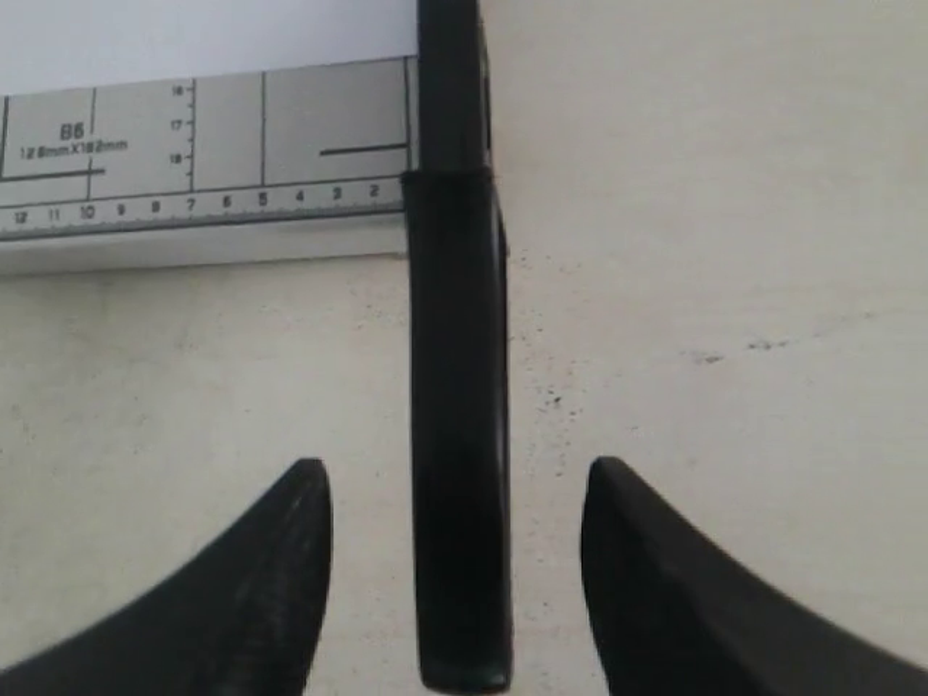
- Determine how far the end effector tips are from the paper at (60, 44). I need it in centimeters. Round it.
- approx. 18 cm
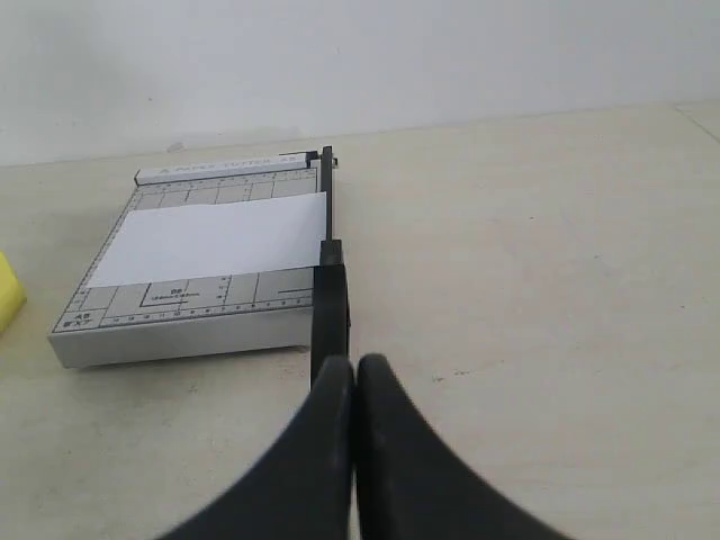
- Determine how far the end effector tips are from the paper at (194, 241). I need it in centimeters. Round it.
- approx. 35 cm
